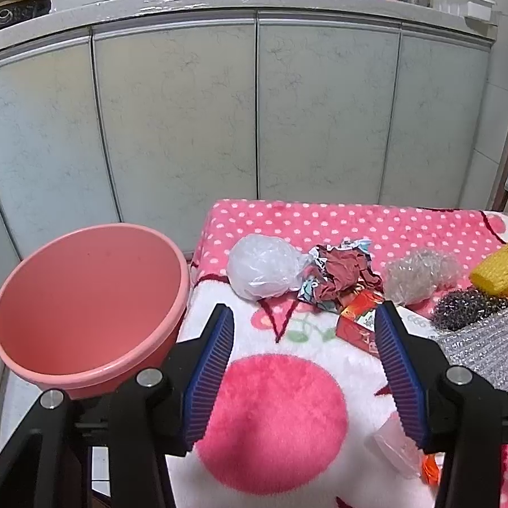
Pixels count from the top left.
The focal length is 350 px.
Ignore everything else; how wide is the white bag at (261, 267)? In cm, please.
Roughly 6.9cm.
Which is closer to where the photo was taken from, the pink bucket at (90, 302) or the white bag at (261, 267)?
The white bag.
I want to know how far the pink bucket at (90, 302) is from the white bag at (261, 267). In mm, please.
Roughly 282mm.
